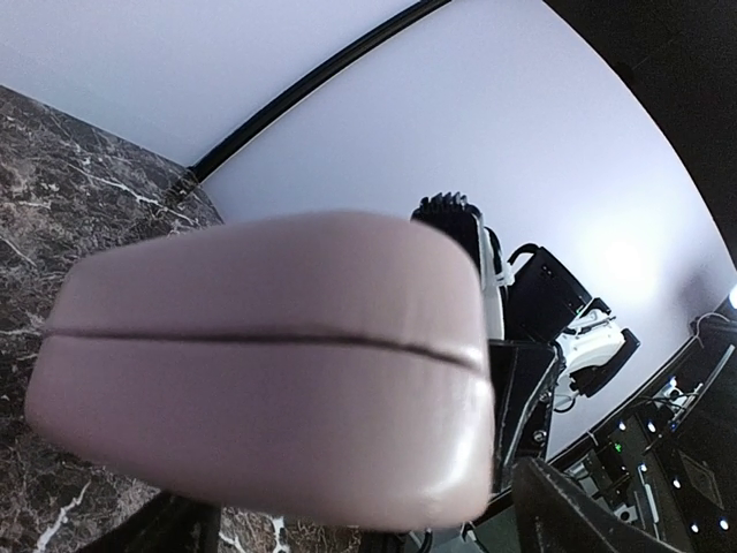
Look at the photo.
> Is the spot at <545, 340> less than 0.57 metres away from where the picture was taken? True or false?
True.
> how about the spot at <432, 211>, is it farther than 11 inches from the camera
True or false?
False.
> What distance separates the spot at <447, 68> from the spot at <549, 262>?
About 713 millimetres.
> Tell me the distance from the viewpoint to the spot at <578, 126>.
About 744 millimetres.
